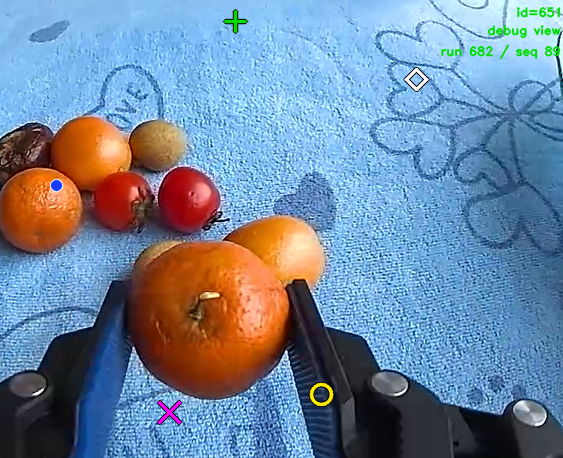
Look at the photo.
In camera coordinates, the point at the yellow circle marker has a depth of 8.7 cm.
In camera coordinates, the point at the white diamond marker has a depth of 29.8 cm.
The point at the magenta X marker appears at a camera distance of 16.7 cm.
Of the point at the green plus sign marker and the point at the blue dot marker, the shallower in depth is the point at the blue dot marker.
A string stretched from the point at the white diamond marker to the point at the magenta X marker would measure 24.9 cm.
